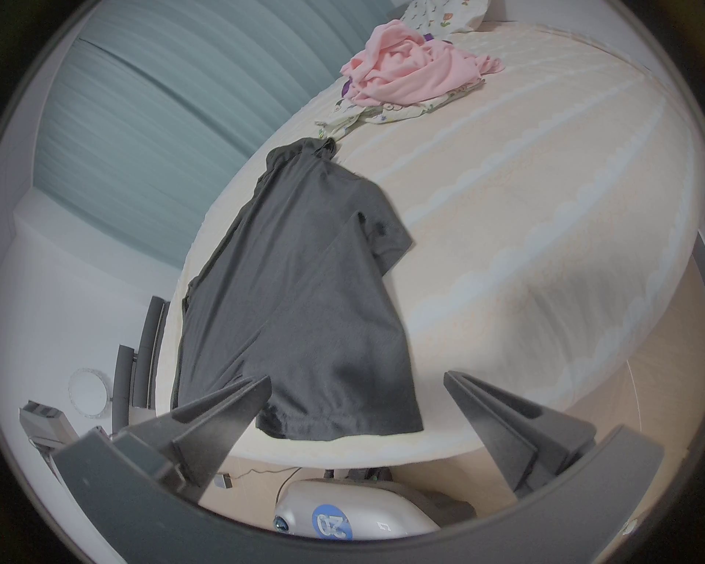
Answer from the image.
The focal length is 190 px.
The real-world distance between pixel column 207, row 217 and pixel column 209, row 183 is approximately 0.56 m.
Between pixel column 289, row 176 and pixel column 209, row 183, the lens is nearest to pixel column 289, row 176.
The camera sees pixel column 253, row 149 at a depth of 1.22 m.
